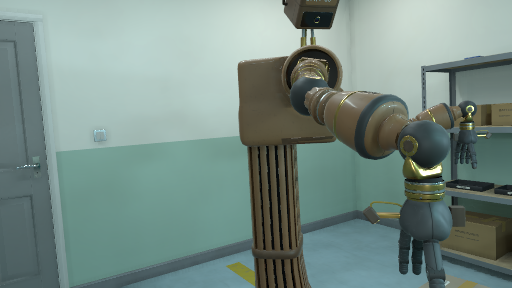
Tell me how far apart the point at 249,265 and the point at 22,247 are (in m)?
1.70

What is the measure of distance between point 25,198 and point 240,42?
7.011 ft

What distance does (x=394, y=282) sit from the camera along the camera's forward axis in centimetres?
258.0

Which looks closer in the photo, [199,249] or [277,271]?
[277,271]

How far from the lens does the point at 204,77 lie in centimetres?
310.6

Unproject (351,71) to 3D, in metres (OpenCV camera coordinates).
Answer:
(1.106, -0.840, 4.089)

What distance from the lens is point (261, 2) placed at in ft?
11.16

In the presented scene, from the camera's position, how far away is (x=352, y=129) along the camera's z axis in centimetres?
61.9

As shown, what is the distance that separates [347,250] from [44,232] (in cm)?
247.1

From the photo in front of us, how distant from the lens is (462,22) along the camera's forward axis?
3016 mm

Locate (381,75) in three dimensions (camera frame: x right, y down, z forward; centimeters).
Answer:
(133.3, -72.8, 374.9)

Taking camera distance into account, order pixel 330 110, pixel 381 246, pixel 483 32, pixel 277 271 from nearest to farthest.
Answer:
pixel 330 110
pixel 277 271
pixel 483 32
pixel 381 246

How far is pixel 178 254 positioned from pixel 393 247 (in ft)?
6.36

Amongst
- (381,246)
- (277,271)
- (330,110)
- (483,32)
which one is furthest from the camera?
(381,246)

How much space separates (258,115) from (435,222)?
0.86 meters

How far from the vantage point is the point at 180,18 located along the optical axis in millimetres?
2974

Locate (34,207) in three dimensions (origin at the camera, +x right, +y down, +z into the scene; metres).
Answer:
(-1.539, 0.441, 2.453)

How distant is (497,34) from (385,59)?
41.41 inches

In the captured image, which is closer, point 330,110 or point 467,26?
point 330,110

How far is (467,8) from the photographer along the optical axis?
117.03 inches

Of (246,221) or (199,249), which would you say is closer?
(199,249)

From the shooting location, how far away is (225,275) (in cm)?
286.1

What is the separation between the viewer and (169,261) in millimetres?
2974
